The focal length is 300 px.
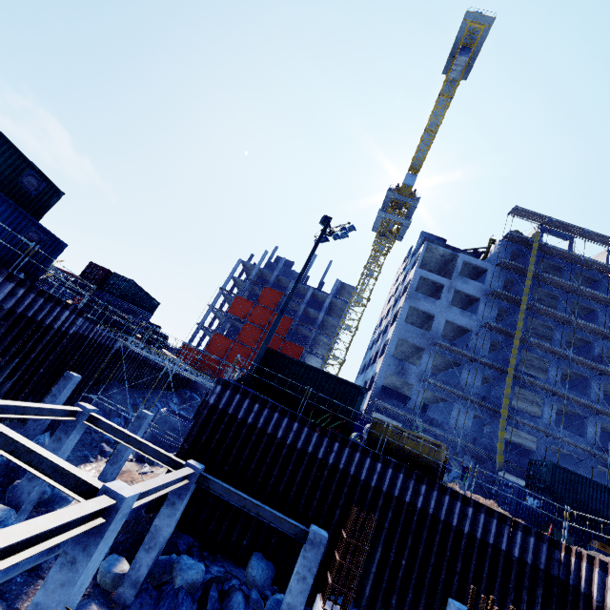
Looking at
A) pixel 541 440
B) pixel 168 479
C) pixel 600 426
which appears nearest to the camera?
pixel 168 479

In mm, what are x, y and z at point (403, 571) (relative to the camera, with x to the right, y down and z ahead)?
(3859, 10420, 11930)

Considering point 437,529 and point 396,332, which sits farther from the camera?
point 396,332

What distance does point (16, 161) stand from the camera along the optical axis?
48.1ft

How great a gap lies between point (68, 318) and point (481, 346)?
113ft

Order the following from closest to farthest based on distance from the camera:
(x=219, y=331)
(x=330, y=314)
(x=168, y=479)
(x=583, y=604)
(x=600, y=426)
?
(x=168, y=479) → (x=583, y=604) → (x=600, y=426) → (x=219, y=331) → (x=330, y=314)

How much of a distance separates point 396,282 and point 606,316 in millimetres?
25887

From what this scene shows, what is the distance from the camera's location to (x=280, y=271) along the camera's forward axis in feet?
218

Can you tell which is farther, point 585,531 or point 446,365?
point 446,365

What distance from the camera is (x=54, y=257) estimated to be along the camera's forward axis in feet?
51.4

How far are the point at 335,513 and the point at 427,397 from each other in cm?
2501

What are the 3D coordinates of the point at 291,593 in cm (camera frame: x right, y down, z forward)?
(-44, 919, 973)

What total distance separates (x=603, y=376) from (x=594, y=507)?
47.9ft

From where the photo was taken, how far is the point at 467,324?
3244 cm

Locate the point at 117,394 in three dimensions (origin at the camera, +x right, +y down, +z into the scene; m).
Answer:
(-16.23, 7.72, 26.44)

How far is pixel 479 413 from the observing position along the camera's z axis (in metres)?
27.4

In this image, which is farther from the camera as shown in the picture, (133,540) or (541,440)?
(541,440)

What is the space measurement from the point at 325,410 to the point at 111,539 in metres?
10.2

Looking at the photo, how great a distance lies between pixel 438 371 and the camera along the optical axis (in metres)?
37.0

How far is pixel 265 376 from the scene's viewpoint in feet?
53.8

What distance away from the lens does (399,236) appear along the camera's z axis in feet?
175

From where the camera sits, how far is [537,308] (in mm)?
32062

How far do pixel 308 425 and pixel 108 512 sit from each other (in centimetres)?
874
